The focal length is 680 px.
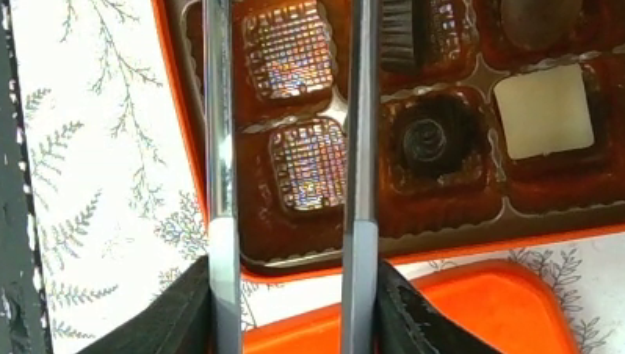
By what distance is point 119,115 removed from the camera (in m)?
0.276

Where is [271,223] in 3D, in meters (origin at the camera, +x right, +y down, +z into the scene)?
(-0.014, 0.016, 0.229)

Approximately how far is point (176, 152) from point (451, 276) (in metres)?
0.119

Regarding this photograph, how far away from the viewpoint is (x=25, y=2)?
0.275 meters

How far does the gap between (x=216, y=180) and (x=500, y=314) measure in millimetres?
163

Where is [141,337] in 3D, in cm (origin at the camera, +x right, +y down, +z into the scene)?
(-2.5, 2.3, 9.7)

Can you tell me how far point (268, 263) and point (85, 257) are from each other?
0.113 metres

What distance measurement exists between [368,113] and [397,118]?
0.354 feet

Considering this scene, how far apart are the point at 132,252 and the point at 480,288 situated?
0.144 meters

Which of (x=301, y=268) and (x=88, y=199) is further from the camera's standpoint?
(x=88, y=199)

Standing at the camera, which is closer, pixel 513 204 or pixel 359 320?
pixel 359 320

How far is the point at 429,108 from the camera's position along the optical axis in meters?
0.227

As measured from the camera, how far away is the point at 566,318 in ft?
0.829

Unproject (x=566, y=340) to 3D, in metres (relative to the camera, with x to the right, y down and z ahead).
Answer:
(0.092, 0.060, 0.247)

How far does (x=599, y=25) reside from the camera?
0.211 metres

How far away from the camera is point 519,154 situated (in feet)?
0.734

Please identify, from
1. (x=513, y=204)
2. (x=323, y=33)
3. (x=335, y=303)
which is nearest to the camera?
(x=513, y=204)

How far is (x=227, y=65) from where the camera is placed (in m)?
0.126

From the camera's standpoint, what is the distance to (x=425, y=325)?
10.3 centimetres

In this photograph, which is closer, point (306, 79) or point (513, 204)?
point (513, 204)

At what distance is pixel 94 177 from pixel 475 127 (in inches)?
6.21

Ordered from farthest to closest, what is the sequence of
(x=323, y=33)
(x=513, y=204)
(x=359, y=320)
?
(x=323, y=33) → (x=513, y=204) → (x=359, y=320)

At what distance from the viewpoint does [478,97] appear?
22.4 centimetres
